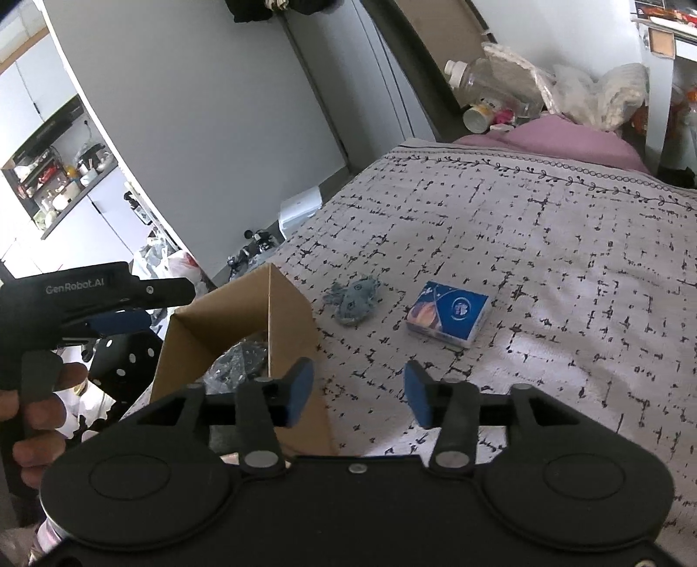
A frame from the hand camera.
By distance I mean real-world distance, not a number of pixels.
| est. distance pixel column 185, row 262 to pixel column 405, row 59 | 119.0 cm |
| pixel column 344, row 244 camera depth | 46.4 cm |
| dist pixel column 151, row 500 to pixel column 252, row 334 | 35.4 cm |
